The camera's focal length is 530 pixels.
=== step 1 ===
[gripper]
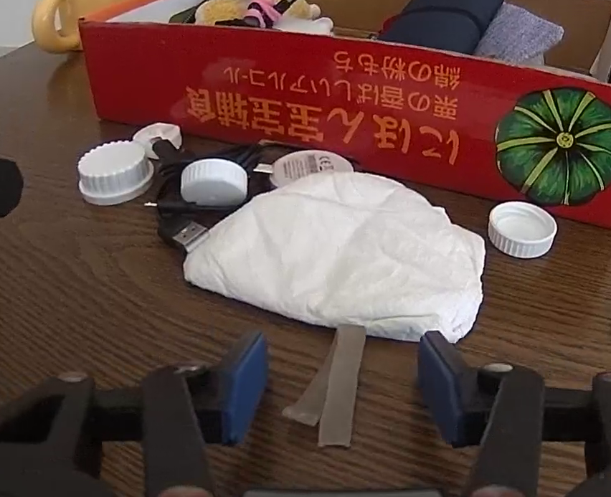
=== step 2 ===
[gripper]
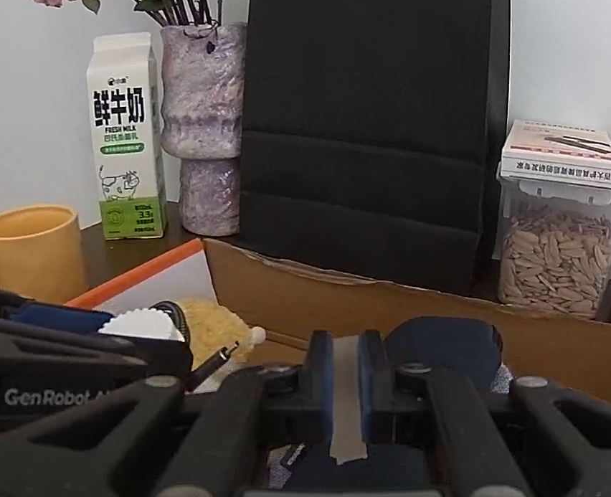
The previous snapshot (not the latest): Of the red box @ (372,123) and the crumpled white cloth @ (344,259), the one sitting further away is the red box.
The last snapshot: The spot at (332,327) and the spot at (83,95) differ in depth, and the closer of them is the spot at (332,327).
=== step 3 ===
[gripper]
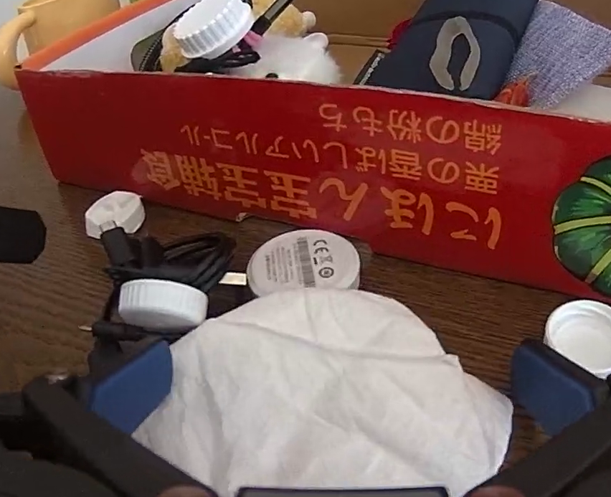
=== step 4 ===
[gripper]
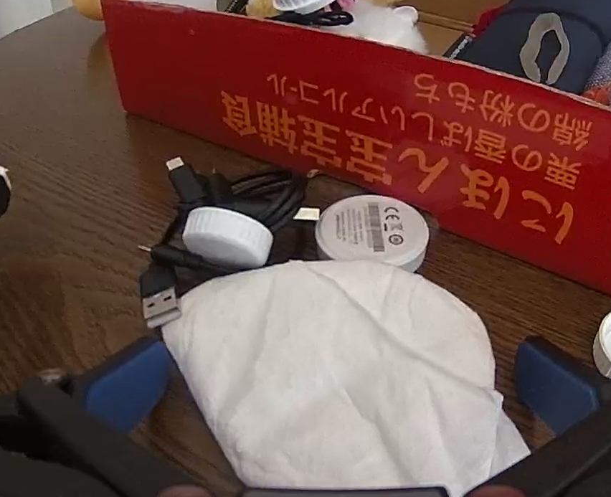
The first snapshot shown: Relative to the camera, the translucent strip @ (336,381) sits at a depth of 16.5cm.
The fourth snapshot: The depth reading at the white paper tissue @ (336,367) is 13.2cm.
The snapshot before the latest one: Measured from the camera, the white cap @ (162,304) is 16.3cm away.
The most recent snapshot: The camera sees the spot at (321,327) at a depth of 13.9cm.
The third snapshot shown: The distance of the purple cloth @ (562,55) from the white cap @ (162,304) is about 19.4cm.
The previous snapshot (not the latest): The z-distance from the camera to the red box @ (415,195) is 17.4cm.
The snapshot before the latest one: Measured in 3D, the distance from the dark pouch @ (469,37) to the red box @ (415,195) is 9.7cm.
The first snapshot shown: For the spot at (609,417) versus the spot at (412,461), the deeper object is the spot at (412,461).
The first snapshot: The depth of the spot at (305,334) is 18.6cm.
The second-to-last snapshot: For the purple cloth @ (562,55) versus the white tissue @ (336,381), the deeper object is the purple cloth.
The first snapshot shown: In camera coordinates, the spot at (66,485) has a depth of 5.7cm.
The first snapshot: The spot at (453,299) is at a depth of 18.0cm.
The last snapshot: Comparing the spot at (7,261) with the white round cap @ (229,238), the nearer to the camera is the white round cap @ (229,238).
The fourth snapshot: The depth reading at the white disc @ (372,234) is 18.7cm.
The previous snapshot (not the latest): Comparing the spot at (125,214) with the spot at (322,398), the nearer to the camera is the spot at (322,398).
